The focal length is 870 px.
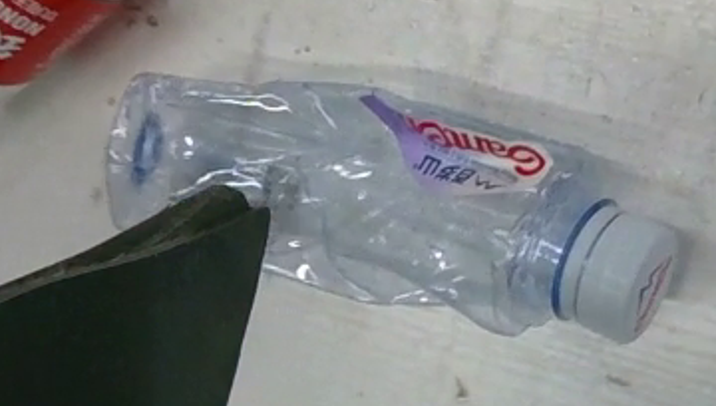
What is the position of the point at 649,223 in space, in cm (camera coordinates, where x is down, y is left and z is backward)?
(0.6, -7.3, -21.0)

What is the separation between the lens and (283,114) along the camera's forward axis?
0.267 m

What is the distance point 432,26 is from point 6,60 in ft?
0.467

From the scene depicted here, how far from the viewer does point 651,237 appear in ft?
0.677

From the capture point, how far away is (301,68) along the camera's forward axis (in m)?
0.296

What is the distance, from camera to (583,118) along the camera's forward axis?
9.76 inches

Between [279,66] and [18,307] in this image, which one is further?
[279,66]

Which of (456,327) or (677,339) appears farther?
(456,327)

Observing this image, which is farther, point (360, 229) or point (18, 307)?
point (360, 229)

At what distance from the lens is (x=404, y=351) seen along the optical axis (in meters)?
0.284

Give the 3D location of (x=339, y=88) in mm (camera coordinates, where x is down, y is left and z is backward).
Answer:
(-34, 5, -258)

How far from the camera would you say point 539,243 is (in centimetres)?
22.0

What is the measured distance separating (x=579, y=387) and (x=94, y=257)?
17.7 centimetres

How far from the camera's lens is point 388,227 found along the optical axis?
25.0 centimetres

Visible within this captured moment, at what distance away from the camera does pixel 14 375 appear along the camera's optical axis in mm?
85

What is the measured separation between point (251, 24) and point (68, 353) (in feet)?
0.737

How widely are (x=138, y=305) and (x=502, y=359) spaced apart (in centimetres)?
17.7
